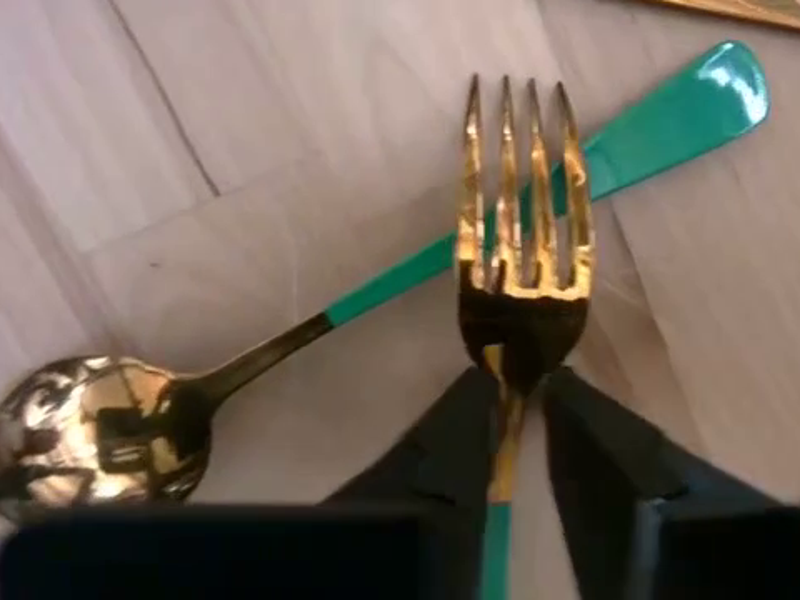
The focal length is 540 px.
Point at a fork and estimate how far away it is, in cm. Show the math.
Pixel: (522, 314)
Edges: (464, 338), (577, 338)
Size in the image = 577 - 464 = 113 px
Physical size ≈ 1.9 cm
Depth = focal length · physical size / size in the image = 540 · 1.9 / 113 = 9.1 cm
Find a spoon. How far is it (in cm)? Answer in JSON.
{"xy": [95, 439], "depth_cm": 9.1}
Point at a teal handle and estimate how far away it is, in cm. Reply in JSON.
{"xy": [702, 109], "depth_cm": 10.1}
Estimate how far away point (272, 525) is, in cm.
3.4
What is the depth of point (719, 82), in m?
0.10
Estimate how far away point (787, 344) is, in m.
0.12
